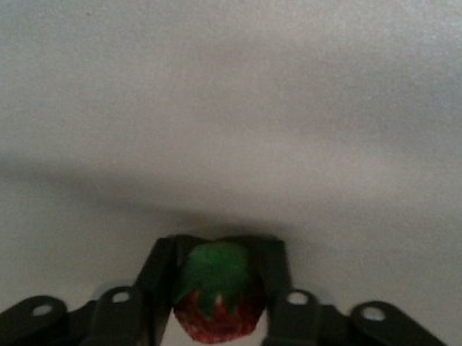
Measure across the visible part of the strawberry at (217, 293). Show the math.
Physical size ≈ 3.0 cm
Edges: (207, 244), (227, 340)
Size in the image = √((227 - 207)² + (340 - 244)²) = 98 px
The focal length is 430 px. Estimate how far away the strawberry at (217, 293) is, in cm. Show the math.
Depth = focal length × physical size / size in the image = 430 × 3.0 / 98 = 13.2 cm
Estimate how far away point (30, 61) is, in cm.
13.9
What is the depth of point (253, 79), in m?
0.138
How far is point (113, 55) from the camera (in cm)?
13.7
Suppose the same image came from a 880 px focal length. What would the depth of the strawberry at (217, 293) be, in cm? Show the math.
Depth = focal length × physical size / size in the image = 880 × 3.0 / 98 = 26.9 cm
